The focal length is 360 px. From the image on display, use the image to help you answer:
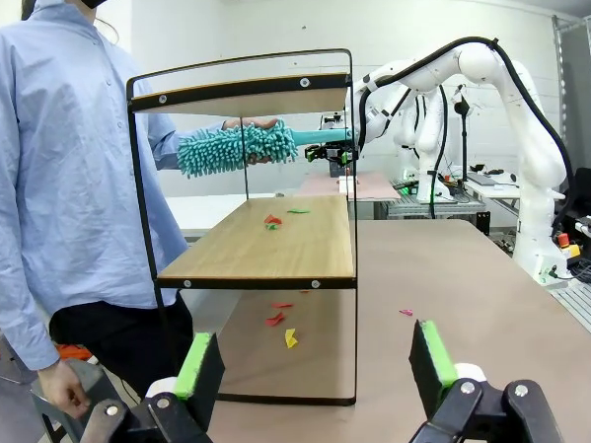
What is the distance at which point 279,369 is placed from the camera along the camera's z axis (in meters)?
0.433

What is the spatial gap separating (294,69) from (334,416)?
346.8 centimetres

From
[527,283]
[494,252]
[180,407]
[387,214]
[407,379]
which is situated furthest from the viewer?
[387,214]

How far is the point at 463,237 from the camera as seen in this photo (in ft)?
2.940

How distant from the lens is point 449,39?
3.131m

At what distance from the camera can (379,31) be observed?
3.195 metres

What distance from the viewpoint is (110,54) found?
535mm

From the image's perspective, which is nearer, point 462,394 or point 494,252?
point 462,394

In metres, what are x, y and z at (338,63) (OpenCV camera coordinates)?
(0.424, -1.554, 3.257)

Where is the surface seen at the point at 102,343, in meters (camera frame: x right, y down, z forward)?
(-0.312, 0.193, 0.491)

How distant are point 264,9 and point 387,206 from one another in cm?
251.7

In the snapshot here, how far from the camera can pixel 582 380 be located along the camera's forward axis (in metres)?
0.315

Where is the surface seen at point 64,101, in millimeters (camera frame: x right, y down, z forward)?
(-319, -172, 405)

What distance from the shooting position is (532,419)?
69mm

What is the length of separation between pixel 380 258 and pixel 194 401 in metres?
0.732

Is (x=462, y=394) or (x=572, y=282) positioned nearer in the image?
(x=462, y=394)

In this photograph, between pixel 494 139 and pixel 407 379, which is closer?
pixel 407 379

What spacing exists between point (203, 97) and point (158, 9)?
2242mm

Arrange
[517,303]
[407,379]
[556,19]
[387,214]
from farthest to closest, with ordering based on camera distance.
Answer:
[556,19]
[387,214]
[517,303]
[407,379]

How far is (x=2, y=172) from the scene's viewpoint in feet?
1.123

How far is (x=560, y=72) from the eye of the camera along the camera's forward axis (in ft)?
9.950

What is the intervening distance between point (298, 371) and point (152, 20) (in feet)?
7.375

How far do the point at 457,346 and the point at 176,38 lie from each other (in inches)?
100.78
